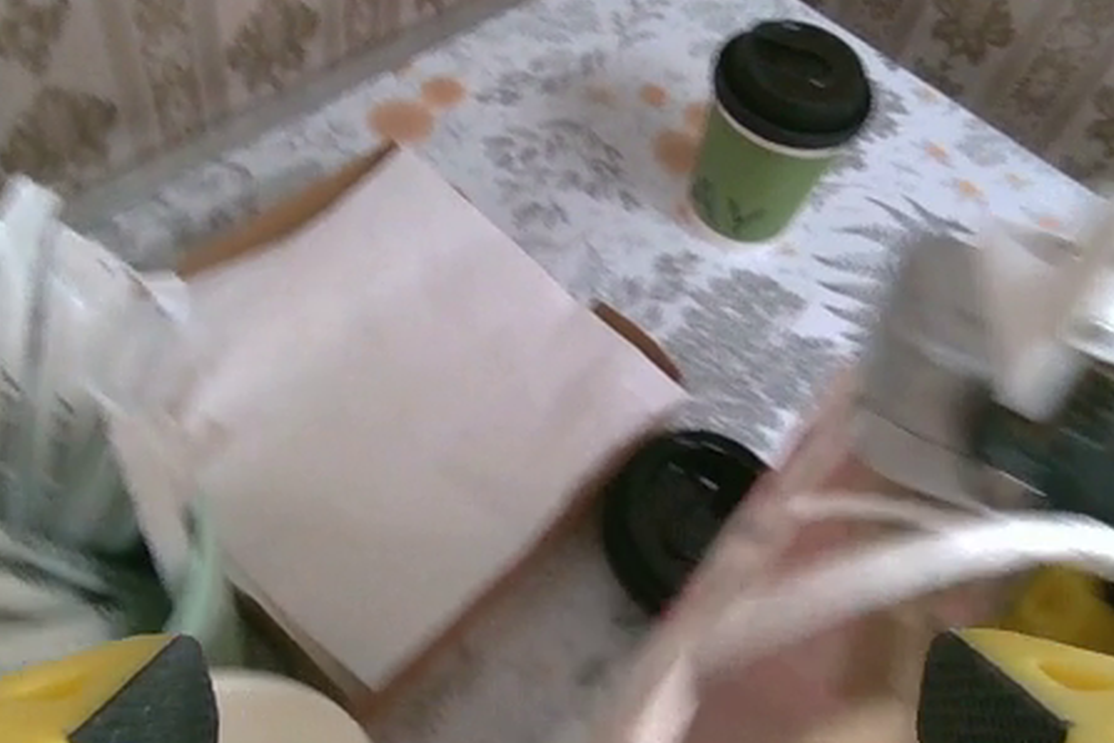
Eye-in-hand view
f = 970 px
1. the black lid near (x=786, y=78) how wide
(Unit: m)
0.082
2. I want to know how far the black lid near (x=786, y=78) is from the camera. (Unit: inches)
19.7
